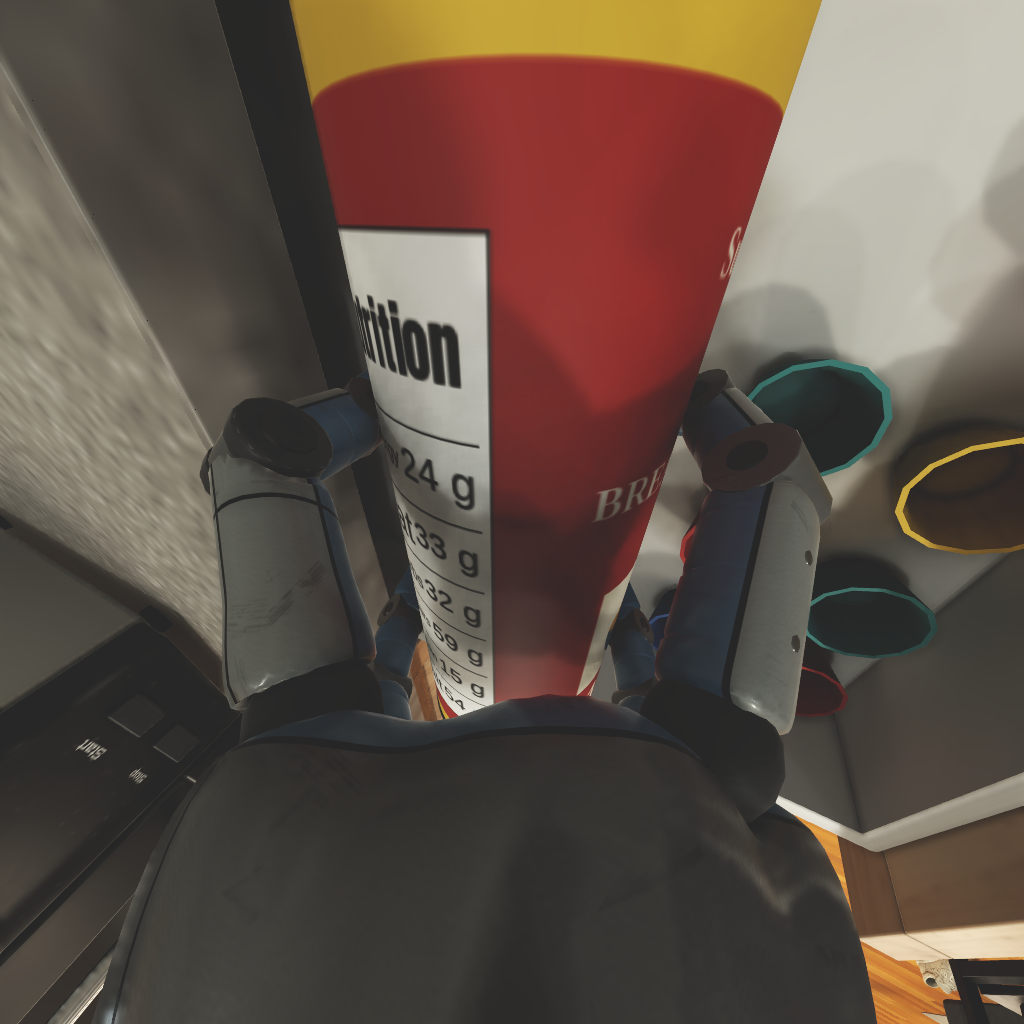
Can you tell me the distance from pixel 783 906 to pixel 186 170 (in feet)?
0.48

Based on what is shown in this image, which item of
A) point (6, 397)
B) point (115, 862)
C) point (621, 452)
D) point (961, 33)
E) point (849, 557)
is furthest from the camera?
point (115, 862)

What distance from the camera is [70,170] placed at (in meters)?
0.06

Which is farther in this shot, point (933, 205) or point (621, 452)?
point (933, 205)

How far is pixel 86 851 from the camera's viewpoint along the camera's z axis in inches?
8.65

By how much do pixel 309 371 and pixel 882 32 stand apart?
0.19m

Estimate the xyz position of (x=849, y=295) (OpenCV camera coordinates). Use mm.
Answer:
(125, -81, 134)

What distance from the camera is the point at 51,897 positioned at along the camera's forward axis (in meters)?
0.21

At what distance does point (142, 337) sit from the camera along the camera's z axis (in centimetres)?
7.8

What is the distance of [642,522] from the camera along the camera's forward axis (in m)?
0.08

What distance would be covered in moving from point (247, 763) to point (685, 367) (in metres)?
0.08

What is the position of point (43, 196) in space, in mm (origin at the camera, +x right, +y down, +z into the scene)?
(-86, -58, 66)

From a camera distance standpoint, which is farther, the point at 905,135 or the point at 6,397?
the point at 6,397

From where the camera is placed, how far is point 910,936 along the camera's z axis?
0.16 m

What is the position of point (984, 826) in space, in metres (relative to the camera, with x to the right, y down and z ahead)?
(0.192, 0.128, 0.146)

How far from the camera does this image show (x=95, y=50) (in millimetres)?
61

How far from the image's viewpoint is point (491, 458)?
0.06 metres

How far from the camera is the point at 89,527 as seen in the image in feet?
0.70

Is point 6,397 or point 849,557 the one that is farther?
point 849,557

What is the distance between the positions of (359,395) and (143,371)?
55 mm

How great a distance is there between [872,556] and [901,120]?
170 millimetres

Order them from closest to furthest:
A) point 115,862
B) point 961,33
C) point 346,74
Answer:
point 346,74, point 961,33, point 115,862

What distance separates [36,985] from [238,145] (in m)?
0.45
